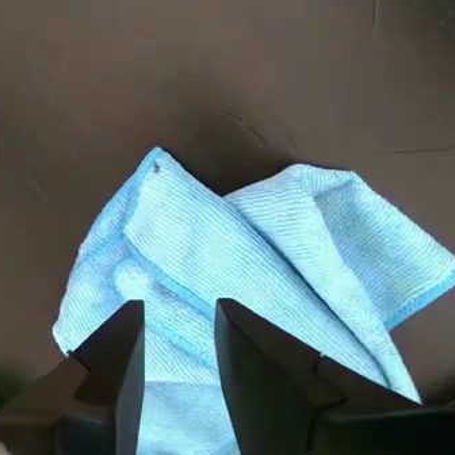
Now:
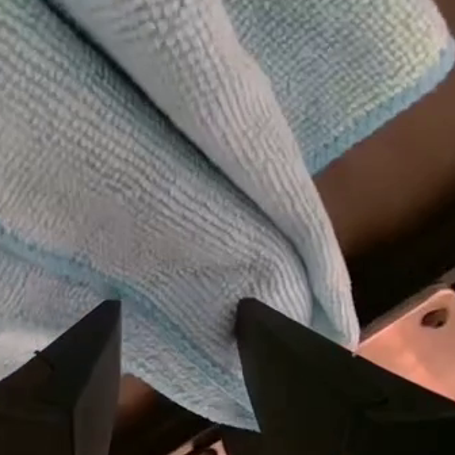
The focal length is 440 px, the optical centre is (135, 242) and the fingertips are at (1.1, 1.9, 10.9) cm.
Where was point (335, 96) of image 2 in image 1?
[400, 286]
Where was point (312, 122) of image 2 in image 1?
[389, 298]
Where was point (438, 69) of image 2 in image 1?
[452, 278]
